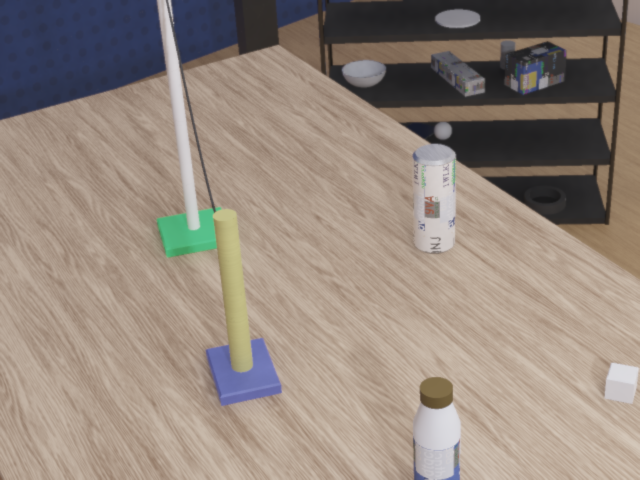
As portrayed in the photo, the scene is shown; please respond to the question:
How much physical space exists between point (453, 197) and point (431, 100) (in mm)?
1206

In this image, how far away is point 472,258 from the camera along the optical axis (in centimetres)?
146.8

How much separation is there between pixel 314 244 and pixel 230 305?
31.0cm

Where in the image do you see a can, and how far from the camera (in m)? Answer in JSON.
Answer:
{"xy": [434, 198], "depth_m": 1.434}

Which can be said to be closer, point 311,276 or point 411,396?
point 411,396

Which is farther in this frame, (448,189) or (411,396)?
(448,189)

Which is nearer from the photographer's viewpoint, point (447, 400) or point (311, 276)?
point (447, 400)

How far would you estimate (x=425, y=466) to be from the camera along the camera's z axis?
1.068 m

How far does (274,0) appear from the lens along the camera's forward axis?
300.6 cm

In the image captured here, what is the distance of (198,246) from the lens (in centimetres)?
151.1

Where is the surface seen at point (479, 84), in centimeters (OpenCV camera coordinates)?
(36.0, -35.1, 262.4)

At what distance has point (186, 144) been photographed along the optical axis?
147.3 cm

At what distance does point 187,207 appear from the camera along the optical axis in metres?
1.520

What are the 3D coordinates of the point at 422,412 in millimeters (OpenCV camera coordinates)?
(92, 155, 1048)

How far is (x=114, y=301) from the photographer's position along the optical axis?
1.432 metres

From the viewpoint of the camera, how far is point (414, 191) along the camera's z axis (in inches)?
57.04

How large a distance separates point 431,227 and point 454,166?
3.30 inches

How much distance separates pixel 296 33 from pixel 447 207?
8.368 feet
